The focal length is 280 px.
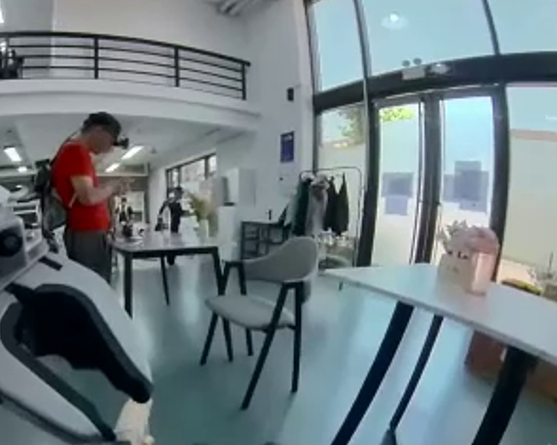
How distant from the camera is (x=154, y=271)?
394.8cm

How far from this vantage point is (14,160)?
4.34 meters

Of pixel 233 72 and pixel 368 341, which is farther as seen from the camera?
pixel 233 72

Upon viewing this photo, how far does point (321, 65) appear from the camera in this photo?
15.895 ft

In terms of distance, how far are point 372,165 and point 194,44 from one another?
11.759ft

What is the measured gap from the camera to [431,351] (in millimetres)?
1141

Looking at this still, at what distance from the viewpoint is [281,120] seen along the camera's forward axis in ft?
17.03

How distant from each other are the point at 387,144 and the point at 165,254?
369.4 centimetres

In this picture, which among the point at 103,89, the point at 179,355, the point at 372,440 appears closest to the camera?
the point at 372,440

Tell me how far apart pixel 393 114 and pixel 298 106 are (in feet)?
4.88

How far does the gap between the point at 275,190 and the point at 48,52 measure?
4.33 m

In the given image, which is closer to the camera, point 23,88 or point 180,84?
point 23,88

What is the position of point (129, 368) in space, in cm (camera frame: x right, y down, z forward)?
(-8.2, 8.2, 13.3)

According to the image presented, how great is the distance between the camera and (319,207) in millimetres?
4499

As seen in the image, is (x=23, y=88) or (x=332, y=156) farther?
(x=332, y=156)

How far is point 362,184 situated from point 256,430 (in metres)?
3.83

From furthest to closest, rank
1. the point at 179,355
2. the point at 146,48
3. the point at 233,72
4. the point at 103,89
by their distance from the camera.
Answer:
the point at 233,72
the point at 146,48
the point at 103,89
the point at 179,355

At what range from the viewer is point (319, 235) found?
4554 millimetres

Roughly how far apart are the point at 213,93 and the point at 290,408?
16.584 ft

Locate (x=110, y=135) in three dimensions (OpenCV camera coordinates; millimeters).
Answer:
(-917, -564, 1509)

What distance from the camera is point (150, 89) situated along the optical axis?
4278 millimetres

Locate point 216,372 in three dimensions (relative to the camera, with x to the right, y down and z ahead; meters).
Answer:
(-0.320, 0.871, 1.509)

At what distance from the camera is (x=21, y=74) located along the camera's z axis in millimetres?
3161
